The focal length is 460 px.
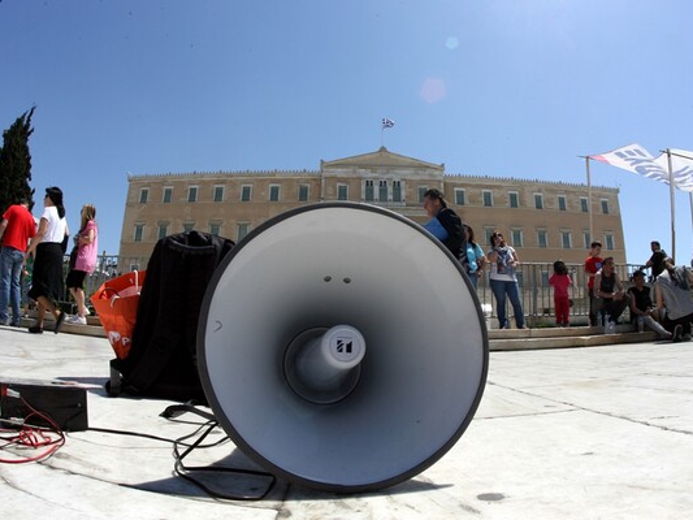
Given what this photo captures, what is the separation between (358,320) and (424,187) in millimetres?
47525

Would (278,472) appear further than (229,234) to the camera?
No

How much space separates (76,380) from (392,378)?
7.70 feet

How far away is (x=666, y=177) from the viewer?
1222 centimetres

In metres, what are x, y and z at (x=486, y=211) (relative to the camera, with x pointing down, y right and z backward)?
(-5.13, 14.81, -48.06)

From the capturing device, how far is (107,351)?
188 inches

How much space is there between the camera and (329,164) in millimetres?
47686

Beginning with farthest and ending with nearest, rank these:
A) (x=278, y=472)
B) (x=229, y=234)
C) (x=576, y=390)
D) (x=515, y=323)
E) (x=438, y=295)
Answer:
(x=229, y=234), (x=515, y=323), (x=576, y=390), (x=438, y=295), (x=278, y=472)

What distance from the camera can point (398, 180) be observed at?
4771 cm

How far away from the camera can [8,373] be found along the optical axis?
115 inches

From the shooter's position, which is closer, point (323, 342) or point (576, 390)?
point (323, 342)

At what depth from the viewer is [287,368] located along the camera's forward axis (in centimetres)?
164

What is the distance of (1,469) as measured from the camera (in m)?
1.33

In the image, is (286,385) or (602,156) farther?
(602,156)

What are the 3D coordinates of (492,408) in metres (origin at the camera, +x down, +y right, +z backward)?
(0.84, 0.82, -2.58)

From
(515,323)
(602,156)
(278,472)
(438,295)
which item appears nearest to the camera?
(278,472)

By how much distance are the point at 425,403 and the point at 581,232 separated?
5287 cm

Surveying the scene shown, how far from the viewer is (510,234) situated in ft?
157

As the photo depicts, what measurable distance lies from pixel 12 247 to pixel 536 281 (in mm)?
8485

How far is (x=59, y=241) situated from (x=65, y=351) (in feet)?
5.77

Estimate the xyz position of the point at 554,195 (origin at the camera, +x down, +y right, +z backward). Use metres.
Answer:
(-6.90, 22.34, -48.70)

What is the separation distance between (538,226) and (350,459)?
167ft

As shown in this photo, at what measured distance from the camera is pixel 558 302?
8280 mm
